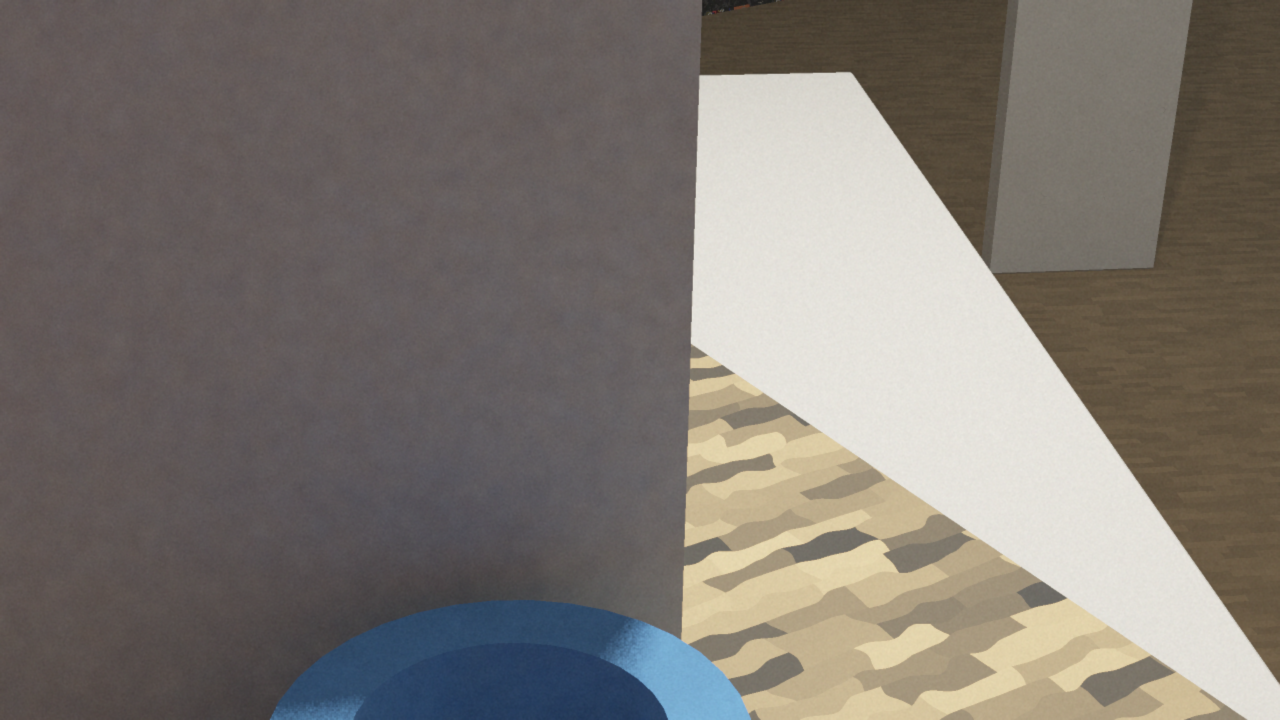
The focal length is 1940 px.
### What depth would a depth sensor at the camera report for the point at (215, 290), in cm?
approx. 46.7 cm

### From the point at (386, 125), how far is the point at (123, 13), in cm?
approx. 6.5 cm

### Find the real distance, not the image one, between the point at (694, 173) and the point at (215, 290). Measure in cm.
approx. 12.0 cm

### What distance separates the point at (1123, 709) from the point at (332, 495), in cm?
approx. 23.0 cm

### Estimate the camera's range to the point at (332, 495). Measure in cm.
approx. 49.9 cm

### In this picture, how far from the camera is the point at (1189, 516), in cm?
approx. 206.3 cm

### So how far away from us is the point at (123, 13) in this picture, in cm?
approx. 43.4 cm

